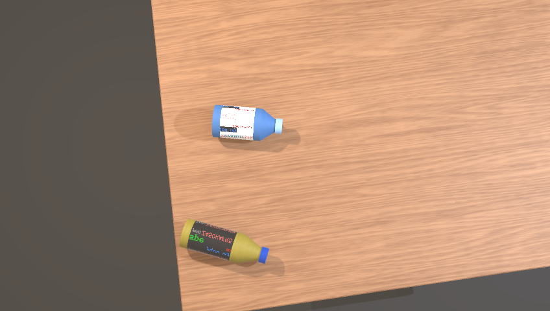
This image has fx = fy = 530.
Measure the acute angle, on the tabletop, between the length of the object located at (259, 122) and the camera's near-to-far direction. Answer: about 85°
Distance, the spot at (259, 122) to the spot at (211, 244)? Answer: about 24.4 centimetres
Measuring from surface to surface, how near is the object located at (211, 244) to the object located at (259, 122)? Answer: about 16.5 centimetres
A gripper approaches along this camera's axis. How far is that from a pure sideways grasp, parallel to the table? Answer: about 77°
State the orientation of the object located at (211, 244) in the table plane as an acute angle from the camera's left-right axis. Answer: about 16°
